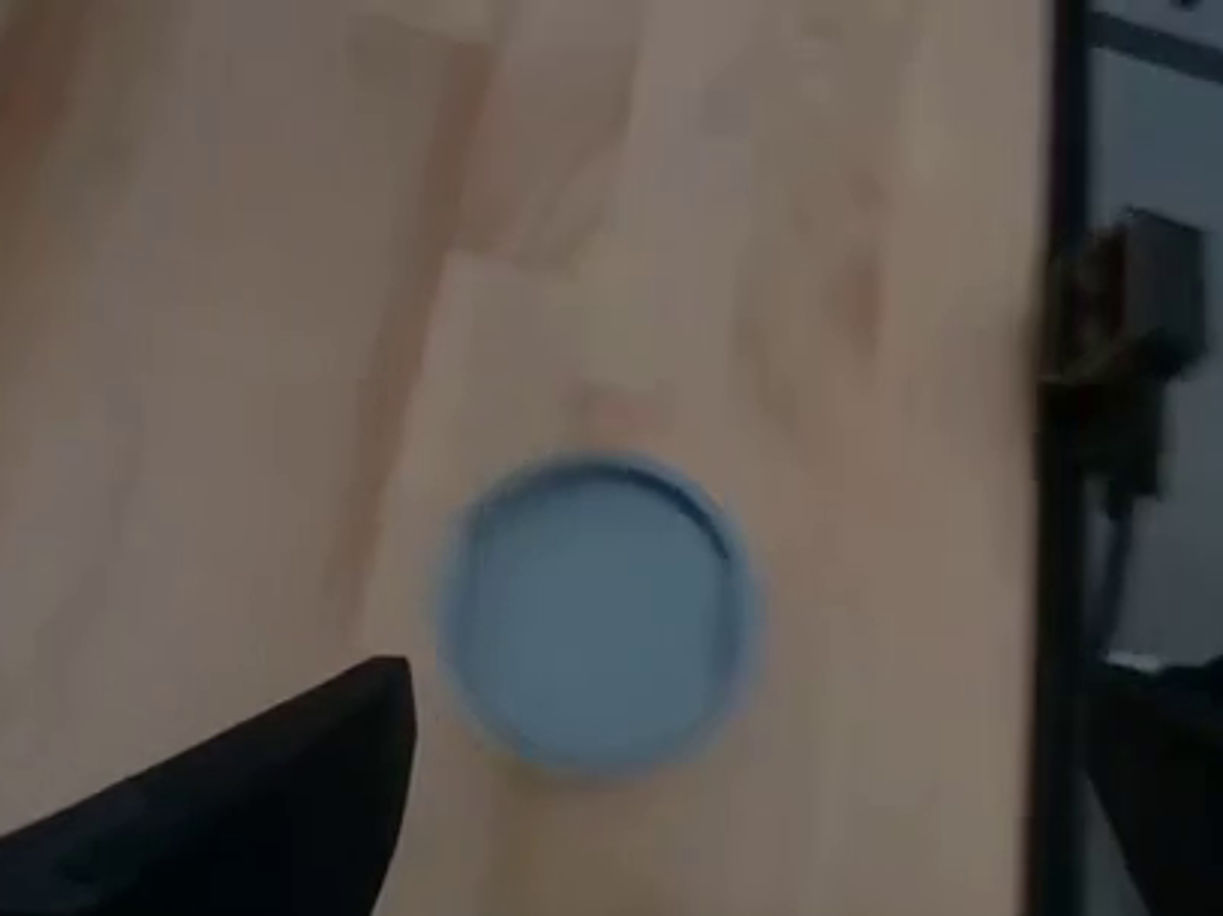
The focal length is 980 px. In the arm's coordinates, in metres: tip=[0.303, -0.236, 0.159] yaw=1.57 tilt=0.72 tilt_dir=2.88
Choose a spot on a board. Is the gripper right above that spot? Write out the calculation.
Board: pixel (359, 250)
Where the gripper would land: (588, 821)
Gap right in the image ~ -0.076 m
Gap up in the image ~ 0.163 m
Image right, in the arm's axes = (cos(yaw), sin(yaw)) = (cos(1.57), sin(1.57)) = (0.001, 1.000)
Image up, in the arm's axes = (-sin(yaw), cos(yaw)) = (-1.000, 0.001)
Move = gap right * image right + gap up * image up = -0.076 * (0.001, 1.000) + 0.163 * (-1.000, 0.001) = (-0.163, -0.076) m
Goal = tip + move = (0.303, -0.236) + (-0.163, -0.076) = (0.140, -0.312) m
Distance to move = sqrt((-0.163)**2 + (-0.076)**2) = 0.180 m
Lined up (within 0.02 m)? 0.180 >= 0.02, so no
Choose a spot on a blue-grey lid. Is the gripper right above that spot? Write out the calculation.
Blue-grey lid: pixel (599, 587)
Where the gripper would land: (588, 821)
Gap right in the image ~ -0.009 m
Gap up in the image ~ 0.041 m
Image right, in the arm's axes = (cos(yaw), sin(yaw)) = (cos(1.57), sin(1.57)) = (0.001, 1.000)
Image up, in the arm's axes = (-sin(yaw), cos(yaw)) = (-1.000, 0.001)
Move = gap right * image right + gap up * image up = -0.009 * (0.001, 1.000) + 0.041 * (-1.000, 0.001) = (-0.041, -0.009) m
Goal = tip + move = (0.303, -0.236) + (-0.041, -0.009) = (0.262, -0.245) m
Distance to move = sqrt((-0.041)**2 + (-0.009)**2) = 0.042 m
Lined up (within 0.02 m)? 0.042 >= 0.02, so no
